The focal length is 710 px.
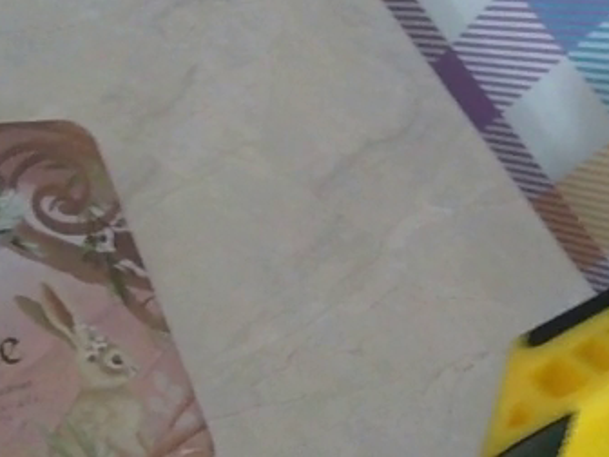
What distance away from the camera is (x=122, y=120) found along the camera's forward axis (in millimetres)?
467

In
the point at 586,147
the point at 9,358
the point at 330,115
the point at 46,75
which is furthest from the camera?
the point at 586,147

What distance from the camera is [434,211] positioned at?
0.569 meters

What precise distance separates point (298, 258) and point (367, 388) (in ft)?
0.321

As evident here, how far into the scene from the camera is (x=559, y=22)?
2.125 feet

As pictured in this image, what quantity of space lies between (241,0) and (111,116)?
0.178 metres

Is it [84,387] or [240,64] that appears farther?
[240,64]

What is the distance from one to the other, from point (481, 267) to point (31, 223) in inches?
14.39

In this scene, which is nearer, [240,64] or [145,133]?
[145,133]

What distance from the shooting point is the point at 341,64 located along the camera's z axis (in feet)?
1.988

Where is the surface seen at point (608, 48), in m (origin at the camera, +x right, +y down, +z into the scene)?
(0.268, -0.159, 0.624)

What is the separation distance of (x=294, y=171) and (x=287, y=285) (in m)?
0.095

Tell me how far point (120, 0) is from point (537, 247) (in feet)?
1.274

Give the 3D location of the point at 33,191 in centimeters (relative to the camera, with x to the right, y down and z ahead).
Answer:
(-11.7, -1.6, 31.5)

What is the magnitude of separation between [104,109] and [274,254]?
14.2cm

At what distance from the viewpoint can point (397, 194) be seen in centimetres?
56.0

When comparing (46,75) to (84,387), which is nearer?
(84,387)

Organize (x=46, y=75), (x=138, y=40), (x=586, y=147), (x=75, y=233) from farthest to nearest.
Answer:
(x=586, y=147) > (x=138, y=40) > (x=46, y=75) > (x=75, y=233)

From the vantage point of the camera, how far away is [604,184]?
662 mm

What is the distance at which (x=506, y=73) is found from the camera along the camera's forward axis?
27.52 inches

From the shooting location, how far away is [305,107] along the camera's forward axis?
55.8cm

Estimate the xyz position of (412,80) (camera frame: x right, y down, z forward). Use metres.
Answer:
(0.097, -0.132, 0.643)

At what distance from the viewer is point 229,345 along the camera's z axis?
0.421m
